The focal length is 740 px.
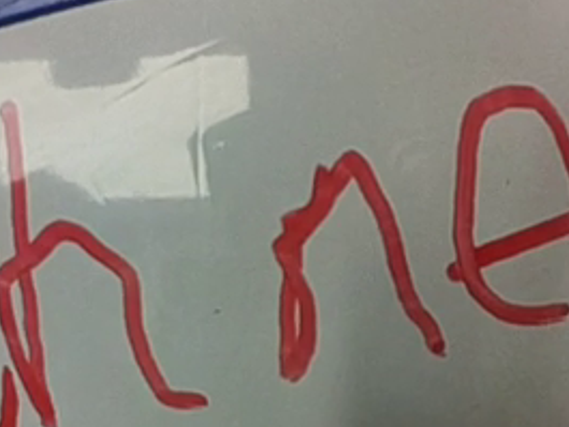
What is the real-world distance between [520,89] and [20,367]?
0.285 feet

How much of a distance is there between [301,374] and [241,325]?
1.2cm

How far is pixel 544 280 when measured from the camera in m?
0.105

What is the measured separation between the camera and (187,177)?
10.5cm

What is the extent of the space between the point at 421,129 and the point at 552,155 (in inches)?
0.77

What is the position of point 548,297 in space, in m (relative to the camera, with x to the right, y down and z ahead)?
(0.040, 0.012, 0.106)

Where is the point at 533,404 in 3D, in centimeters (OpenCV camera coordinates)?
(3.9, 2.9, 10.8)

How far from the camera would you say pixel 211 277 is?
4.21 inches

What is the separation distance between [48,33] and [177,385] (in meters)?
0.056

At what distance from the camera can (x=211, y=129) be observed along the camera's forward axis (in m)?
0.104

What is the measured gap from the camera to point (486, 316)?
0.350ft

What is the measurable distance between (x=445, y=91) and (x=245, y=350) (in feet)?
0.157

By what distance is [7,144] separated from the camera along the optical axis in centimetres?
10.5

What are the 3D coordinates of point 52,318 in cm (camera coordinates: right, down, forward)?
(-3.6, 1.6, 10.9)

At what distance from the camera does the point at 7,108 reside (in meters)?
0.104

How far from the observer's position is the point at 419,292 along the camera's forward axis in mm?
106

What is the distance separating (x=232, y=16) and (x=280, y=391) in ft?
0.182

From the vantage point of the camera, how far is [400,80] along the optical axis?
102 millimetres
